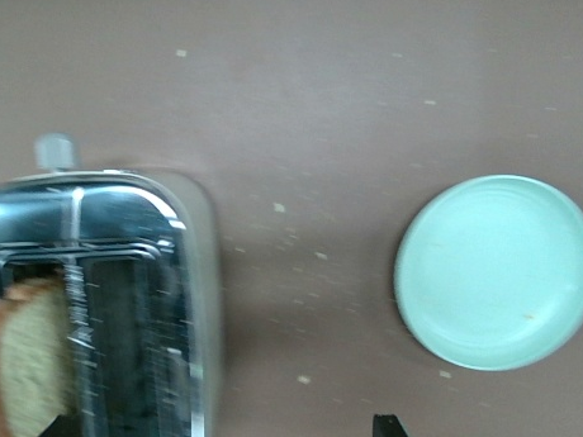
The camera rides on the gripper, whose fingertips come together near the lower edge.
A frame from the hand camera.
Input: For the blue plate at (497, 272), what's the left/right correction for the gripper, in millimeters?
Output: right by 253 millimeters
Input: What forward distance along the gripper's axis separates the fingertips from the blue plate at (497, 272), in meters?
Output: 0.339 meters
